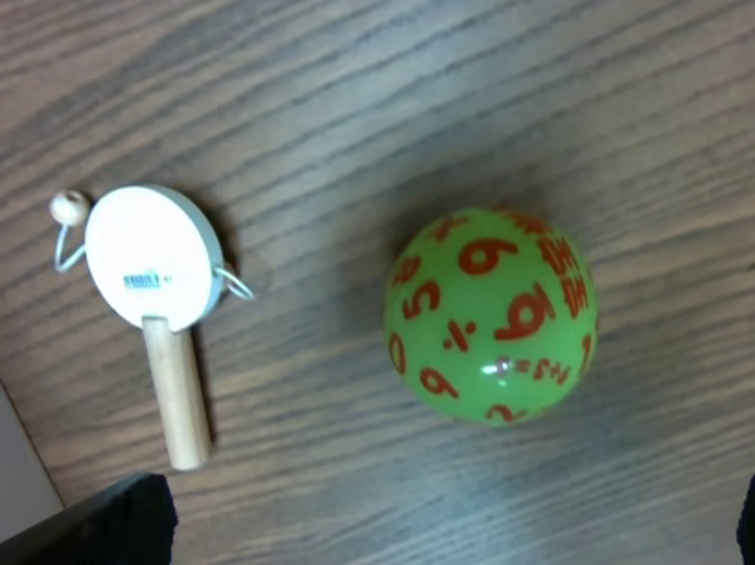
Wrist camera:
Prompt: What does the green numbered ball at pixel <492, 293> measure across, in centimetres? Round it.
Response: 6cm

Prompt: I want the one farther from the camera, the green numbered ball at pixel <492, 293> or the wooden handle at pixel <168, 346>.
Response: the wooden handle

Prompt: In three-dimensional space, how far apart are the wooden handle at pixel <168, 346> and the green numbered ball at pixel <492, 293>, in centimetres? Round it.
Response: 12cm

